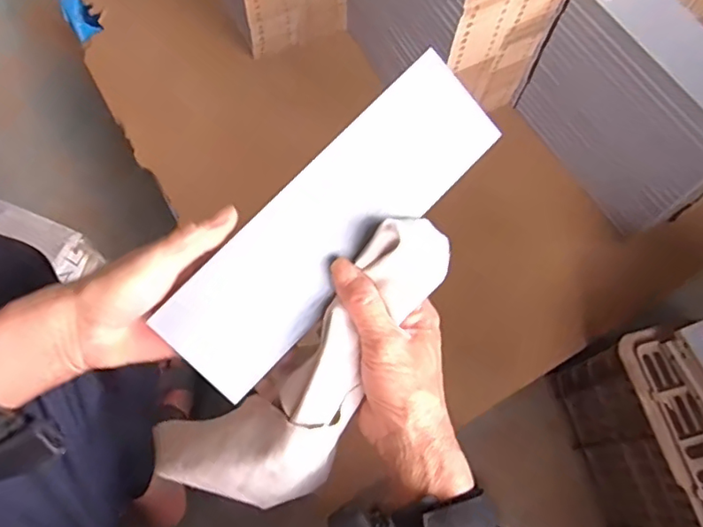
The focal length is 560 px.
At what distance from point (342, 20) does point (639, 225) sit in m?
0.542

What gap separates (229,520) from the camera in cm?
79.6

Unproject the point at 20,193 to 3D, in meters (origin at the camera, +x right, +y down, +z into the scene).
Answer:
(-0.623, -0.132, 1.035)

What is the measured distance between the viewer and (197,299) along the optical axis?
372mm

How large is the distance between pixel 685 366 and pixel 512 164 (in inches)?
12.57

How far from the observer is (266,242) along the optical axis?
378mm

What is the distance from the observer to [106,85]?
91.7 cm

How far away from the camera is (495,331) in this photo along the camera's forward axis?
30.96 inches

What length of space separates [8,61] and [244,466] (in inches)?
42.94

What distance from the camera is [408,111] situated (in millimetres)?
395

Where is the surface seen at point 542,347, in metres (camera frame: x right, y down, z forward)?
(0.253, 0.112, 0.765)

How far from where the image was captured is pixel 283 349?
1.268 feet

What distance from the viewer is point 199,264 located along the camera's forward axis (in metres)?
0.368

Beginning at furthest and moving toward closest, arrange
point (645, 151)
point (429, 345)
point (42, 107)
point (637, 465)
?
point (42, 107) > point (645, 151) > point (637, 465) > point (429, 345)

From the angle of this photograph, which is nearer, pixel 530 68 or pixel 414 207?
pixel 414 207

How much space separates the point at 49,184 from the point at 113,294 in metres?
0.824

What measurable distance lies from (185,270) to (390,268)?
0.439 ft

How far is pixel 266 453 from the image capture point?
1.270ft

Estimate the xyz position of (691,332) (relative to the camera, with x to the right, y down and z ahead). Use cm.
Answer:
(38.5, 7.8, 65.9)

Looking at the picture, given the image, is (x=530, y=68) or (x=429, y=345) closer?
(x=429, y=345)

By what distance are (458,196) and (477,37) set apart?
0.690ft

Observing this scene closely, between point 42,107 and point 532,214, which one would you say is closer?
point 532,214

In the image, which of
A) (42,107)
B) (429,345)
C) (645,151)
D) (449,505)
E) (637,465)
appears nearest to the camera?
(449,505)
